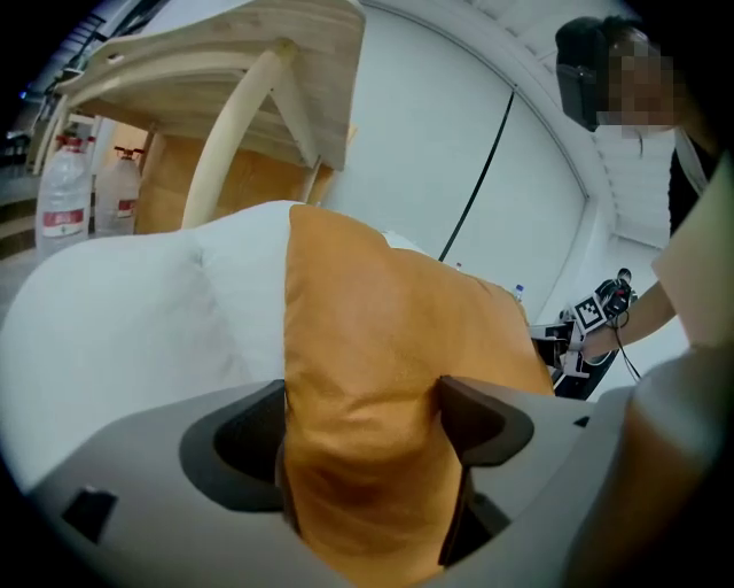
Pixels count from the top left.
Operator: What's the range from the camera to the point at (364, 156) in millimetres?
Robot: 937 mm
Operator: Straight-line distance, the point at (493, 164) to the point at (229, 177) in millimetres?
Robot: 1803 mm
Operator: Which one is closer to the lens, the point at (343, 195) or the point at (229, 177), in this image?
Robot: The point at (229, 177)
